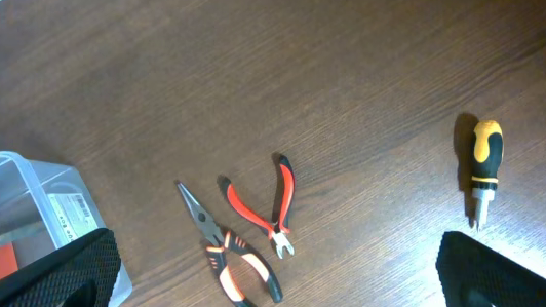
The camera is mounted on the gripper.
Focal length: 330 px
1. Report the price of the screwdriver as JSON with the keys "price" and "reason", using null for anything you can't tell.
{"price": null, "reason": "The photo doesn't show what the screwdriver cost."}
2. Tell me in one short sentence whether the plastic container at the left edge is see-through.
Yes, the plastic container is see-through.
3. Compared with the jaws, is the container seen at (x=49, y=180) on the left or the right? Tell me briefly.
That's left.
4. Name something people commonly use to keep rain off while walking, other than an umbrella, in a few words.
A hooded raincoat
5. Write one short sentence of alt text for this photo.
Hand tools lie on a brown wood-grain surface beside a clear plastic container.
